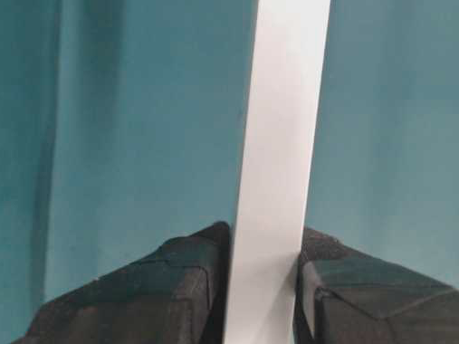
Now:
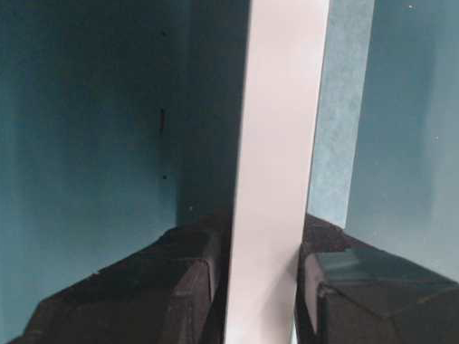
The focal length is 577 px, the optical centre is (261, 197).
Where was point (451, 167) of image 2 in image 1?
[345, 163]
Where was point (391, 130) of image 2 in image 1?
[324, 149]
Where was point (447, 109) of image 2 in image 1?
[343, 142]
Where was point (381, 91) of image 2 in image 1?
[320, 135]
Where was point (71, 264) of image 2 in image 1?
[209, 192]
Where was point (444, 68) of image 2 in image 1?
[341, 128]
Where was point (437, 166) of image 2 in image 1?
[340, 163]
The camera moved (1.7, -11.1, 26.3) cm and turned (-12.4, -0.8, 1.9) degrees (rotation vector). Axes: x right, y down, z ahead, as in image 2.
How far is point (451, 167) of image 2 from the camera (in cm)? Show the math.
Match in image 1: (345, 163)
Lens distortion: small
With the camera's turn undone = (345, 163) rotated by (12.4, 0.8, -1.9) degrees = (353, 31)
Shift in y = 31 - 167 = -136 px
Pixels from centre = 31 - 197 = -166 px
Depth = (focal length * move down - pixels from centre * move ahead) / shift = (577 * (-11.1) - (-166) * 26.3) / (-136) = (-6404.7 - (-4365.8)) / (-136) = -2038.9 / (-136) = 15.0 cm
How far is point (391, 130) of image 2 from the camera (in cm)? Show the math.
Match in image 1: (324, 149)
Lens distortion: small
With the camera's turn undone = (324, 149) rotated by (12.4, 0.8, -1.9) degrees = (331, 16)
Shift in y = 16 - 130 = -114 px
Pixels from centre = 16 - 197 = -181 px
Depth = (focal length * move down - pixels from centre * move ahead) / shift = (577 * (-11.1) - (-181) * 26.3) / (-114) = (-6404.7 - (-4760.3)) / (-114) = -1644.4 / (-114) = 14.4 cm
